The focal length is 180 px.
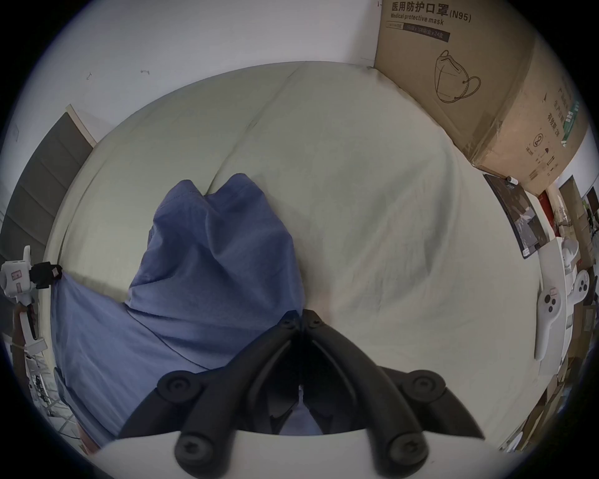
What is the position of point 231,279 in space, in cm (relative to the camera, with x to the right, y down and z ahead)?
(-5.0, 3.0, 12.3)

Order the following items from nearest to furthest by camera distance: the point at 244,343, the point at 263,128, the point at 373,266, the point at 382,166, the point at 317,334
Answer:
1. the point at 317,334
2. the point at 244,343
3. the point at 373,266
4. the point at 382,166
5. the point at 263,128

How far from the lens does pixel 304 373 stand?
8.1cm

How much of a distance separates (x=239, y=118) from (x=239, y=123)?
0.015m

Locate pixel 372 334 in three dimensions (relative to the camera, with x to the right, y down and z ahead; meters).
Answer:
(0.052, 0.068, 0.109)

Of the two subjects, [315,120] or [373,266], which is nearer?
[373,266]

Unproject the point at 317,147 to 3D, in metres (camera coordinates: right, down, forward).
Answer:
(0.020, -0.105, 0.184)

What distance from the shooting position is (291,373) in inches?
2.87

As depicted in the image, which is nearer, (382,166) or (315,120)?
(382,166)

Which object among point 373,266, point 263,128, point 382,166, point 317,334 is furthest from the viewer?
point 263,128

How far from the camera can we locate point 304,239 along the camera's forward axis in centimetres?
14.0

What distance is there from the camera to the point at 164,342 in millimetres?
101

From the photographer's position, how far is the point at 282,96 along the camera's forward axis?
254 mm

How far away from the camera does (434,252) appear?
0.429 ft

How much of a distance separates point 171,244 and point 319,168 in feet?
0.514

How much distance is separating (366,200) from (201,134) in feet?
0.843

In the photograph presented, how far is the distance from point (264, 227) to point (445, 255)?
0.164 metres

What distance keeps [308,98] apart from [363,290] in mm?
312

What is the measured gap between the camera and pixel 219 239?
0.131 meters

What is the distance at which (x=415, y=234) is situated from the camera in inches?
5.43

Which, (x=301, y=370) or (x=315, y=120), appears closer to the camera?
(x=301, y=370)

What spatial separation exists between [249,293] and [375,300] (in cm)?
9.1

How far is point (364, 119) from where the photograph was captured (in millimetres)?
215
